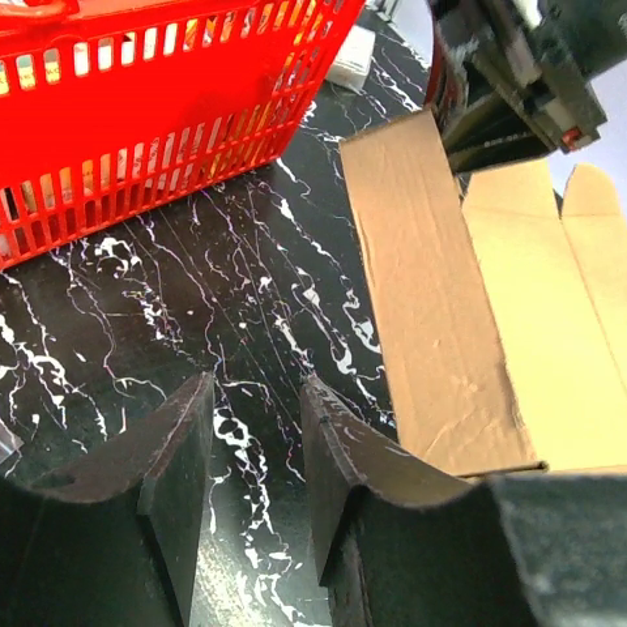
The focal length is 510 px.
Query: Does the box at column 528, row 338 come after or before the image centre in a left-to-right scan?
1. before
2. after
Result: 2
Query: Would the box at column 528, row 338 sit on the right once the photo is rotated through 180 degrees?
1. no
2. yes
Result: 1
